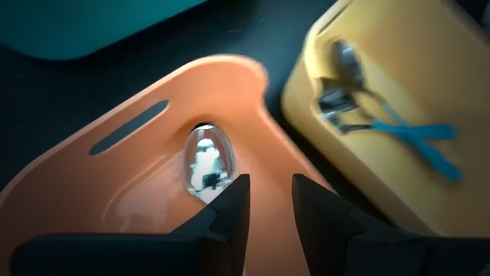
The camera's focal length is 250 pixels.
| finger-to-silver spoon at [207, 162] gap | 7.3 centimeters. |
